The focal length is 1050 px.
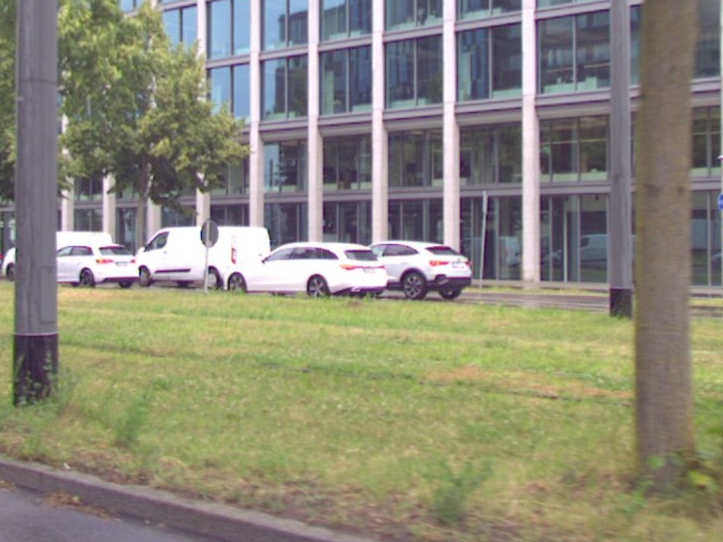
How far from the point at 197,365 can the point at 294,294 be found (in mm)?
12014

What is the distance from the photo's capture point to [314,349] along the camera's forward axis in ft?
37.4

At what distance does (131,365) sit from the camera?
10.2m

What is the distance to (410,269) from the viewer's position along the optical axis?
2821 cm

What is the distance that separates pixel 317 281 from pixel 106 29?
7.84 m

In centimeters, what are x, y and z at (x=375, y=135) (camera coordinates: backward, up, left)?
(-4780, 598, -59)

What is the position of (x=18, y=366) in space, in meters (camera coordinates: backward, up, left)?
(-10.14, -0.91, 3.37)

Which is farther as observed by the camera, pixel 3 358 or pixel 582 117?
pixel 582 117

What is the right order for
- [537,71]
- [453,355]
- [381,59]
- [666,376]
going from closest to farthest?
[666,376]
[453,355]
[537,71]
[381,59]

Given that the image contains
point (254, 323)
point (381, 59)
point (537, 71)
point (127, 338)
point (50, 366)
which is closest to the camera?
point (50, 366)

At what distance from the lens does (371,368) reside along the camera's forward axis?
9806 millimetres

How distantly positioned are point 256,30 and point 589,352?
43249 mm

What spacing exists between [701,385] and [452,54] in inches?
1497

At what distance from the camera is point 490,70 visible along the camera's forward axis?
44798 millimetres

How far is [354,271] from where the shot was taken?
25737 mm

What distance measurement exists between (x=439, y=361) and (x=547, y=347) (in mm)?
1848

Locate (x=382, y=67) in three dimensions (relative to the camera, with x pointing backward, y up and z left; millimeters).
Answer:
(-47741, 9029, -862)

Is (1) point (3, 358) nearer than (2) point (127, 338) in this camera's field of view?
Yes

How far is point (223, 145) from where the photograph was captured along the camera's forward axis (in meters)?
40.4

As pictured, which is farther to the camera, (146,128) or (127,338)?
(146,128)

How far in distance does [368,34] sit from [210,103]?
394 inches

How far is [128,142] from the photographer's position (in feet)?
133

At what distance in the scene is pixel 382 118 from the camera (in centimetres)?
4779
